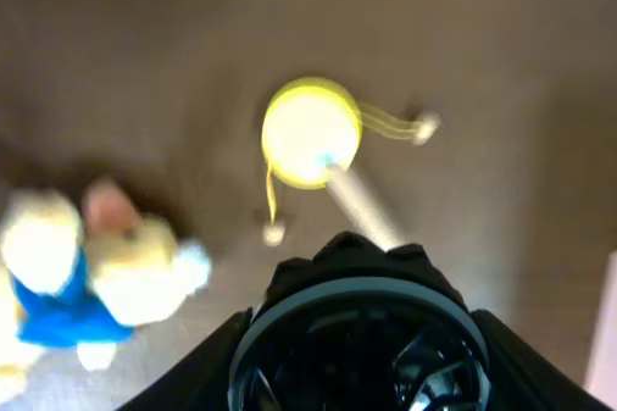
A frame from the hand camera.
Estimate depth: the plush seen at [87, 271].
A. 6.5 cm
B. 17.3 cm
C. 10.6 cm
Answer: B.
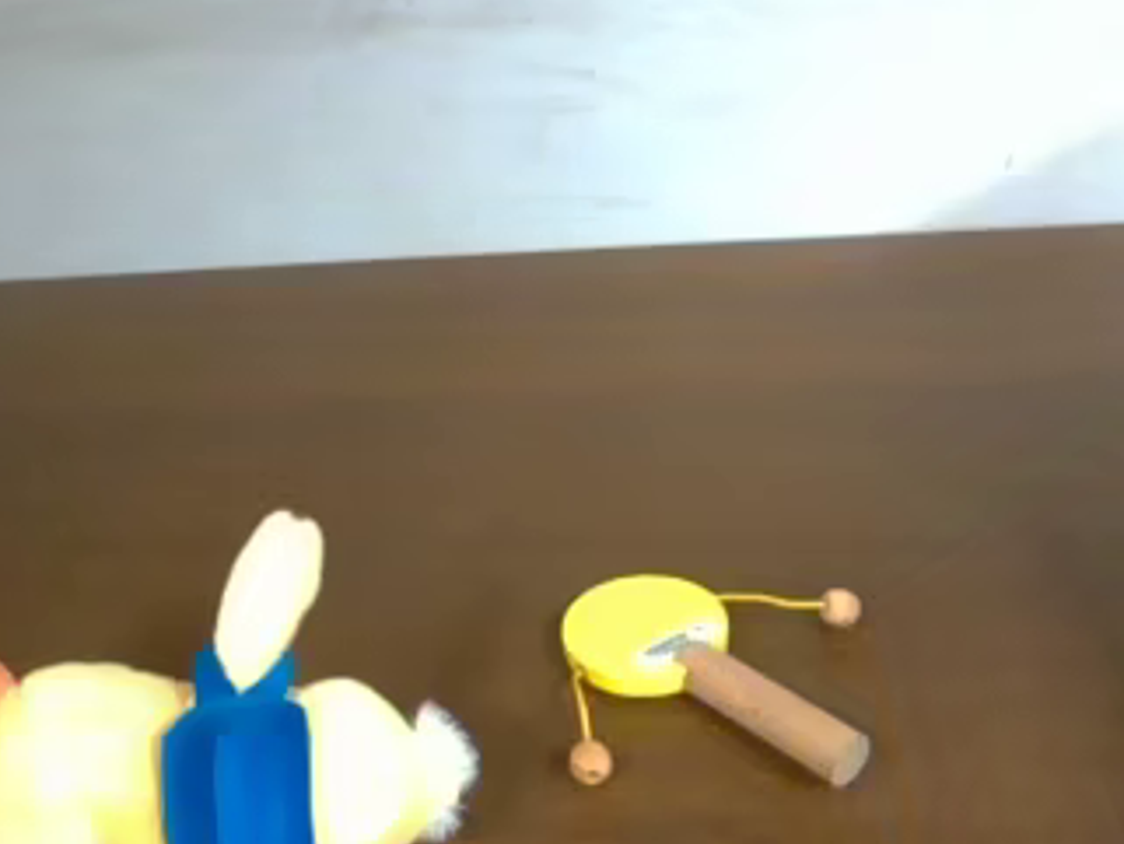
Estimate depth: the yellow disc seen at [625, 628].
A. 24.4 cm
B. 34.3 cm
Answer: B.
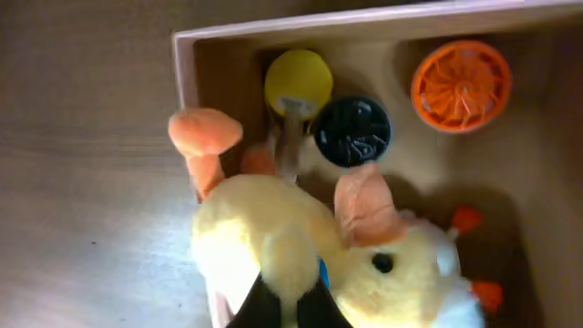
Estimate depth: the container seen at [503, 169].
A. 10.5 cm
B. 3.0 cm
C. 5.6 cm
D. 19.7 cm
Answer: D.
